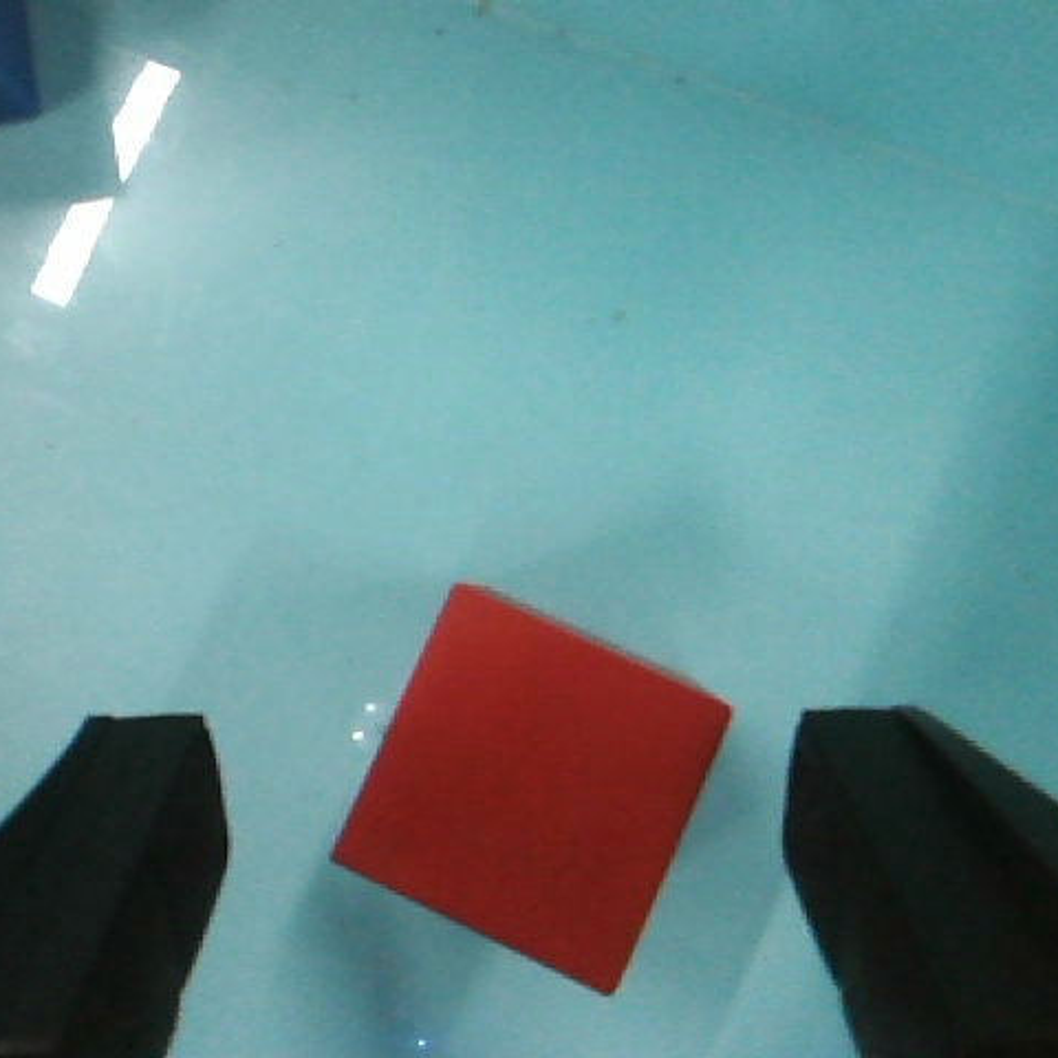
Q: 2 cm of clearance, enough for the red plastic cube?
A: No
Q: Could you estimate how far the red plastic cube is from the camera? Use cm.
A: 12.4
